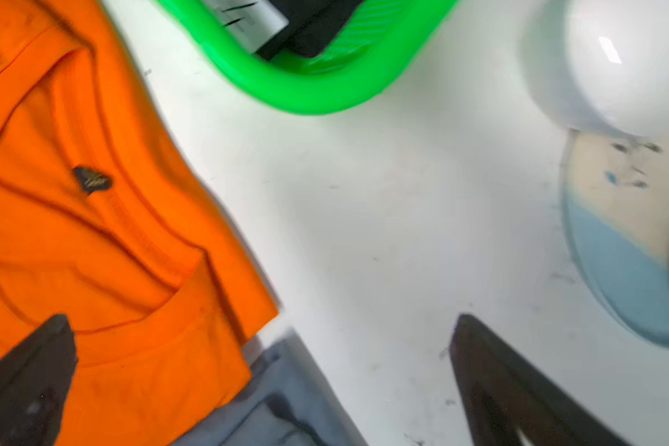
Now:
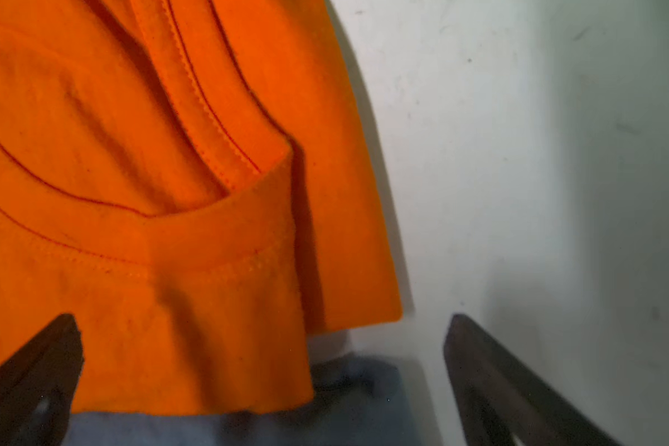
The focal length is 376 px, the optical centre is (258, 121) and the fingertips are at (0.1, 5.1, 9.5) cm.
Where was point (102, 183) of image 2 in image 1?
[107, 316]
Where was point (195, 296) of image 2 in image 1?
[176, 351]
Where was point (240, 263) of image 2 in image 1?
[195, 319]
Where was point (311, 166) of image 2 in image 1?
[213, 257]
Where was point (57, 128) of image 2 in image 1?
[73, 296]
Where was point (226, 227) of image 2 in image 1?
[183, 304]
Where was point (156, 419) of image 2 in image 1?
out of view
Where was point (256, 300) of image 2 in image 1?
[208, 334]
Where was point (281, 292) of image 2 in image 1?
[219, 324]
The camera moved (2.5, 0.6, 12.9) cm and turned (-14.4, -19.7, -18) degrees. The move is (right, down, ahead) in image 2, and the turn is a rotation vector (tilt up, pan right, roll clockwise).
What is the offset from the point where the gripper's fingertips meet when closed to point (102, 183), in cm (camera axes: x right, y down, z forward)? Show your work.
Match in image 1: (107, 316)
Lens distortion: small
Corrected for the turn = (107, 316) rotated by (14.4, 19.7, 18) degrees = (218, 170)
Disparity in x = 218 - 102 = 116 px
Pixels from centre = 218 - 258 = -40 px
Depth = (focal length * move right - pixels from centre * move ahead) / disparity = (376 * 2.5 - (-40) * 12.9) / 116 = (940 - (-516)) / 116 = 1456 / 116 = 12.6 cm
Right of the camera = (x - centre x) * depth / focal length = (102 - 258) * 12.6 / 376 = -5.2 cm
Down from the camera = (y - centre y) * depth / focal length = (183 - 121) * 12.6 / 376 = 2.1 cm
Offset = (right, down, depth) - fingertips = (-5.2, 2.1, 12.6) - (0.1, 5.1, 9.5) = (-5.3, -3.0, 3.1) cm
Between the fingers? no
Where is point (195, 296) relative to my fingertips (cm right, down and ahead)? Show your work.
Match in image 1: (176, 351)
Lens distortion: small, but non-square pixels can throw off triangulation
Depth ~ 12.2 cm
Right of the camera ~ -2.1 cm
Down from the camera ~ 5.3 cm
Offset = (right, down, depth) - fingertips = (-2.1, 5.3, 12.2) - (0.1, 5.1, 9.5) = (-2.2, 0.2, 2.7) cm
Between the fingers? no
